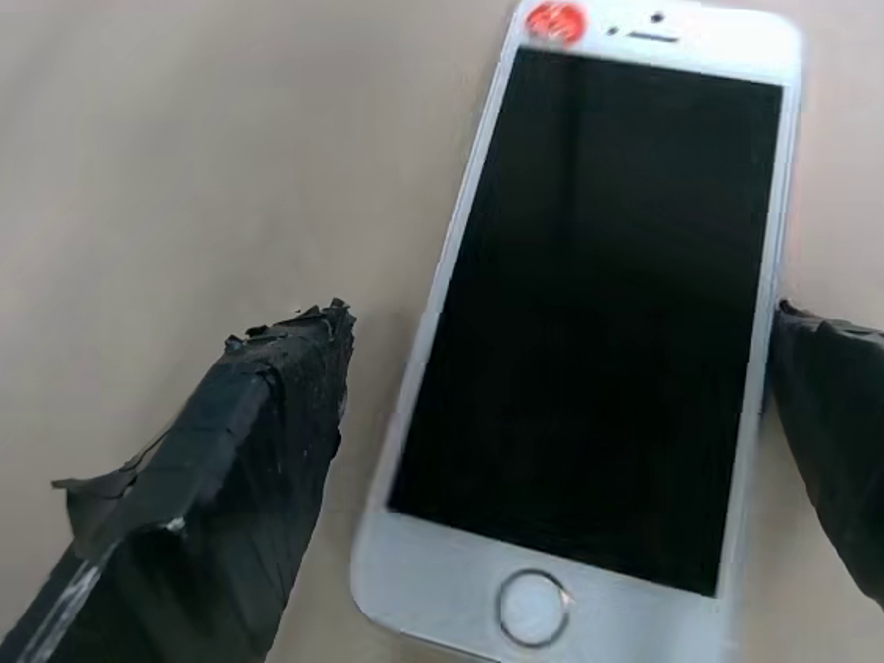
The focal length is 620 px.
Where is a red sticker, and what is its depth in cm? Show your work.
Location: (554, 21)
Edge pixels: (526, 23), (584, 23)
Apparent size = 584 - 526 = 58 px
Actual size ~ 1.1 cm
Depth = focal length * actual size / apparent size = 620 * 1.1 / 58 = 11.8 cm
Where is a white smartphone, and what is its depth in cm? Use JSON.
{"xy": [554, 518], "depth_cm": 9.0}
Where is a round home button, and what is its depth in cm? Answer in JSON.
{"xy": [534, 601], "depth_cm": 8.6}
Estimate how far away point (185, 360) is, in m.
0.111
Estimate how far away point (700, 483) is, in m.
0.090
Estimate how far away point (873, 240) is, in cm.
10.7
